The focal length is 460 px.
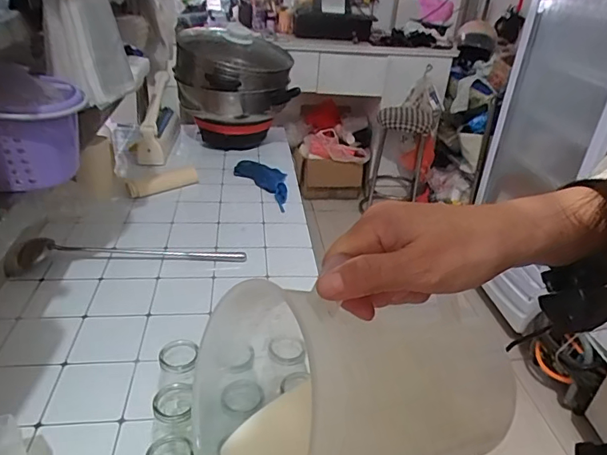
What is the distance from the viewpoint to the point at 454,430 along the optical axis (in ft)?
1.19

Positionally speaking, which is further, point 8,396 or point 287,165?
point 287,165

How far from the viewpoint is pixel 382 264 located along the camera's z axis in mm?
257

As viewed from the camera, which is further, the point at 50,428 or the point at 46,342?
the point at 46,342

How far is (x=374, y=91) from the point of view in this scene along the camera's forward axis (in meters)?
2.69

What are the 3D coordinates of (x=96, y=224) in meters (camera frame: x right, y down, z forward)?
(-0.472, -0.007, 1.046)

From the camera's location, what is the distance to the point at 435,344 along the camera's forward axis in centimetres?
37.4

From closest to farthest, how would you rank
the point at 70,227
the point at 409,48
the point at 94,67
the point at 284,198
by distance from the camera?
1. the point at 94,67
2. the point at 70,227
3. the point at 284,198
4. the point at 409,48

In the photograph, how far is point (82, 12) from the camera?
712 millimetres

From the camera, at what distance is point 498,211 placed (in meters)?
0.28

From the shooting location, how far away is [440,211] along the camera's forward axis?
0.28 metres

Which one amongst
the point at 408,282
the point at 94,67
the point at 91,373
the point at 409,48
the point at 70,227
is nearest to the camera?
the point at 408,282

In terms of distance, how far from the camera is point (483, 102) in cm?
230.4

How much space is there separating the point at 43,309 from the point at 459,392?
67.0 centimetres

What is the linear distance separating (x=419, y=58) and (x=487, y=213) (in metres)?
2.62

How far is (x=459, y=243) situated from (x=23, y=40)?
0.77 meters

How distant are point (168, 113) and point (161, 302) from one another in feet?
3.33

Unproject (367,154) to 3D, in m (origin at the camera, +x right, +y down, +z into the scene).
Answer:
(0.383, -0.441, 2.748)

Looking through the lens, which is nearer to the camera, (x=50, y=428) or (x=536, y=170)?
(x=50, y=428)

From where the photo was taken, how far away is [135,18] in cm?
144.3

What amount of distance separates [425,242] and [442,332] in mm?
156

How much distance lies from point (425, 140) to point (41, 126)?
2222 mm

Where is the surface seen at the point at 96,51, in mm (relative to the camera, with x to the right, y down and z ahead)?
(-335, -285, 739)
